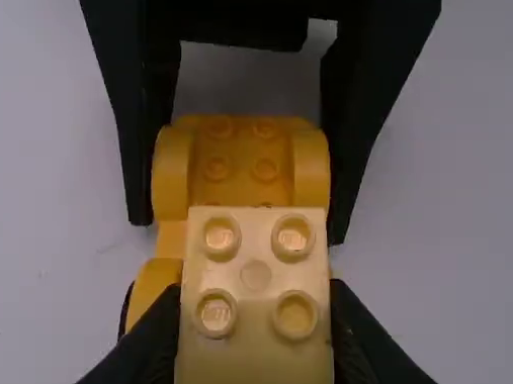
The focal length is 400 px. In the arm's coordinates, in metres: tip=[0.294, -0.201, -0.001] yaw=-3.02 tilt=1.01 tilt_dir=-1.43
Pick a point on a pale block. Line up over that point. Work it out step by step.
Pale block: at (255, 268)
Going straight down, the gripper lands at: (256, 303)
Gap right in the image ~ 0.001 m
Gap up in the image ~ 0.005 m
Image right, in the arm's axes = (cos(yaw), sin(yaw)) = (cos(-3.02), sin(-3.02)) = (-0.993, -0.121)
Image up, in the arm's axes = (-sin(yaw), cos(yaw)) = (0.121, -0.993)
Move = gap right * image right + gap up * image up = 0.001 * (-0.993, -0.121) + 0.005 * (0.121, -0.993) = (0.000, -0.005) m
Target = tip + move = (0.294, -0.201) + (0.000, -0.005) = (0.294, -0.206) m
Distance to move = sqrt(0.000**2 + (-0.005)**2) = 0.005 m
Lined up before the move (within 0.02 m)? 0.005 < 0.02, so yes
